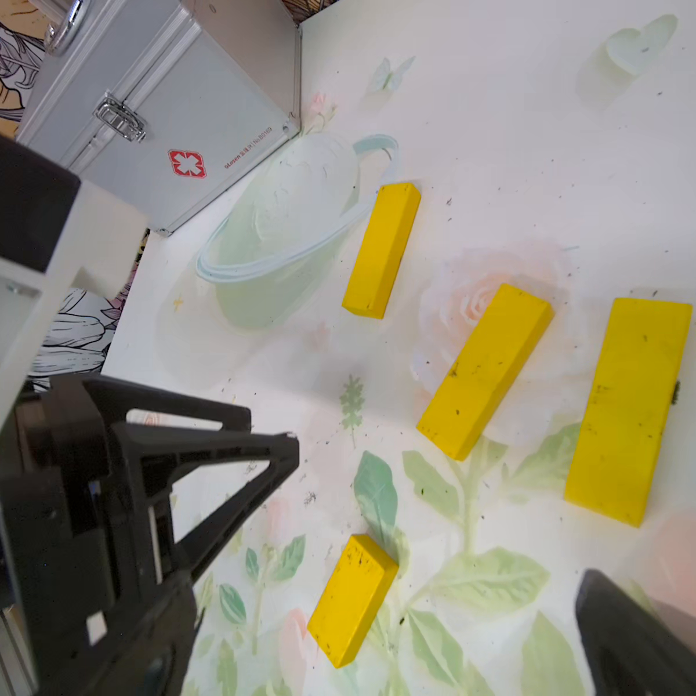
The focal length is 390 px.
**Let's figure out how wide the separate yellow block at pixel (354,595) is. Tell me briefly.**
The separate yellow block at pixel (354,595): about 3.3 cm.

**Need depth of the separate yellow block at pixel (354,595) from the camera. Tell me briefly.**
Its depth is about 22.3 cm.

